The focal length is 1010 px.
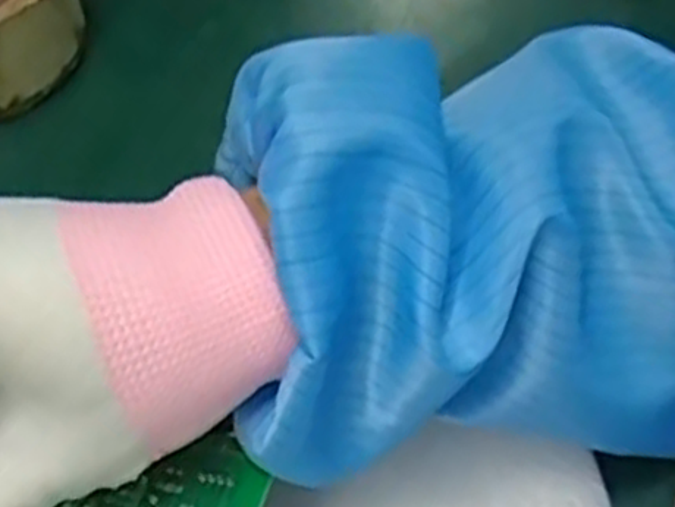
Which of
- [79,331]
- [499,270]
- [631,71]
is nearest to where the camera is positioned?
[79,331]

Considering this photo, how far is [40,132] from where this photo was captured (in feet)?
1.320

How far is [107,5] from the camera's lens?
1.390ft

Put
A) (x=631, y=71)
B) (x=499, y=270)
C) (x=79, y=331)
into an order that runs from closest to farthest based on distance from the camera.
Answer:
(x=79, y=331) < (x=499, y=270) < (x=631, y=71)

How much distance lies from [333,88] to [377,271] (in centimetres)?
4.4

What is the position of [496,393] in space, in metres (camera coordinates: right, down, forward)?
(0.043, 0.038, 0.273)

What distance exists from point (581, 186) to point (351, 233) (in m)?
0.068

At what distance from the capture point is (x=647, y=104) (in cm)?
27.6

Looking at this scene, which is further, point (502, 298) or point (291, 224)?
point (502, 298)

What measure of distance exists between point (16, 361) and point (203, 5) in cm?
24.8

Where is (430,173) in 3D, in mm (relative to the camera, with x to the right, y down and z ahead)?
(21, -18, 228)

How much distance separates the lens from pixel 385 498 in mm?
298

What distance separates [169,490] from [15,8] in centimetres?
19.6

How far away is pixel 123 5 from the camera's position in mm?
425

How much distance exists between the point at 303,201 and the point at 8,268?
0.206 ft

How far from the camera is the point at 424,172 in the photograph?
22.7 centimetres

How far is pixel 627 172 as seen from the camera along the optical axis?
262 millimetres

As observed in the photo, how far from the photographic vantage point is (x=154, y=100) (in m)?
0.402

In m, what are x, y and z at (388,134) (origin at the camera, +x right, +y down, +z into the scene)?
(0.011, -0.026, 0.224)

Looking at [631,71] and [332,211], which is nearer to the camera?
[332,211]

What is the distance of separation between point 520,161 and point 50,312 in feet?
0.372

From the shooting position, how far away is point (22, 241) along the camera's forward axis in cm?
22.7

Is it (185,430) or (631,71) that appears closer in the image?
(185,430)
